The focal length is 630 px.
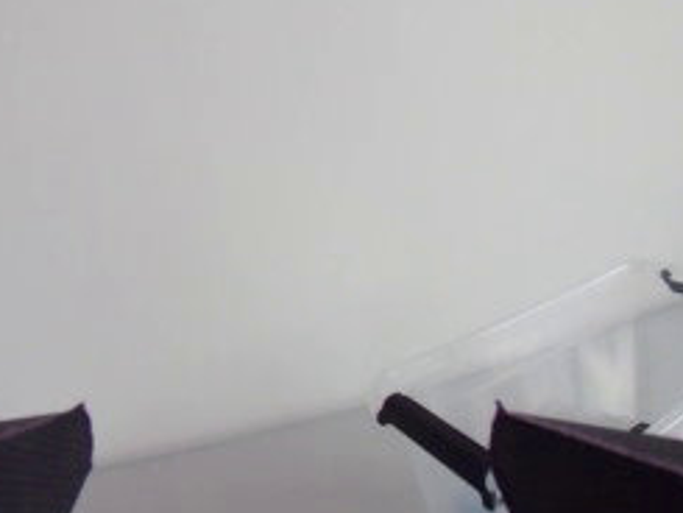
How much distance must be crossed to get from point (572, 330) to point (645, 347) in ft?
0.289

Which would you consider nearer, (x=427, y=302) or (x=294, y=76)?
(x=294, y=76)

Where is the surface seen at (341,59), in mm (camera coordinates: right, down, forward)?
(2, -214, 667)

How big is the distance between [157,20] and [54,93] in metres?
0.138

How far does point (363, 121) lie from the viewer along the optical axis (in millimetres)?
687

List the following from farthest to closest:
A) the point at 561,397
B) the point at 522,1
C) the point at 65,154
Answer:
1. the point at 522,1
2. the point at 65,154
3. the point at 561,397

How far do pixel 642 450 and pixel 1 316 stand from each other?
742 millimetres

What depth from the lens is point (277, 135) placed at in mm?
675

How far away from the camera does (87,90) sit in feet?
2.065

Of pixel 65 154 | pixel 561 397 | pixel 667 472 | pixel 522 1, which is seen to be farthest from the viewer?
pixel 522 1

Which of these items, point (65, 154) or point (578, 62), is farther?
point (578, 62)

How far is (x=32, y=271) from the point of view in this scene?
2.171ft

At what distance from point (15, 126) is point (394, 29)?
43.6cm

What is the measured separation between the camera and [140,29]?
2.048 feet

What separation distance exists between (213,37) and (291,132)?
13.4cm

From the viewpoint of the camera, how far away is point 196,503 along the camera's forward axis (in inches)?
24.33

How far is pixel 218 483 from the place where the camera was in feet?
2.118

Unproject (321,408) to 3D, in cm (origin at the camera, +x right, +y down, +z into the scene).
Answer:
(-2.2, 18.5, 75.5)

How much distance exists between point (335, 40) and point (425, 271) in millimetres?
283

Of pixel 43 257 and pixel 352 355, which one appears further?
pixel 352 355

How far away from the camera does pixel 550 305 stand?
477 millimetres

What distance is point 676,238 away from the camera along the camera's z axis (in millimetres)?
789

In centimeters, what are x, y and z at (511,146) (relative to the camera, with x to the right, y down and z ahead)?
(20.2, -12.9, 72.1)
